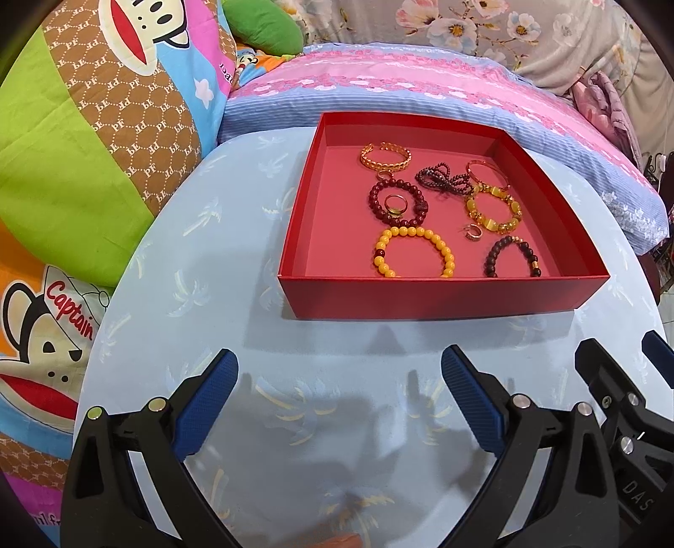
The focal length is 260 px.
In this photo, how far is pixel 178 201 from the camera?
10.49 inches

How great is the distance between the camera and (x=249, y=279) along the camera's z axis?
0.194m

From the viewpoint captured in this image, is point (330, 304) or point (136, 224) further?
point (136, 224)

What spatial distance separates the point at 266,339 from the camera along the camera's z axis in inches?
6.51

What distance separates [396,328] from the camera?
165mm

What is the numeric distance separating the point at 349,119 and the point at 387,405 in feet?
0.971

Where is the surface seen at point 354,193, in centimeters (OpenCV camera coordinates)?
(1.7, -7.8, 24.4)

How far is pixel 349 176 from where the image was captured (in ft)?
0.856

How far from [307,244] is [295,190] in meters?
0.085

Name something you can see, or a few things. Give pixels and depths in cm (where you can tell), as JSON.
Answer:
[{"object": "table", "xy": [236, 252], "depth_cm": 21.1}, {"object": "ring", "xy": [396, 204]}]

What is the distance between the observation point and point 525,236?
0.203 meters

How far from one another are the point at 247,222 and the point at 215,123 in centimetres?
27.6

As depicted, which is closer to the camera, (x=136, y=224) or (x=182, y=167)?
(x=136, y=224)

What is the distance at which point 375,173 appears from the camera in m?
0.265

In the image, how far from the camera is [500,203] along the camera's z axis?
23.2cm

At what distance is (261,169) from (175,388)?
25.2 cm

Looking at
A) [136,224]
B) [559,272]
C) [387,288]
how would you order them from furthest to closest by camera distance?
[136,224]
[559,272]
[387,288]

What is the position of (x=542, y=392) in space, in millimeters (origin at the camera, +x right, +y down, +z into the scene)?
(145, 84, 125)
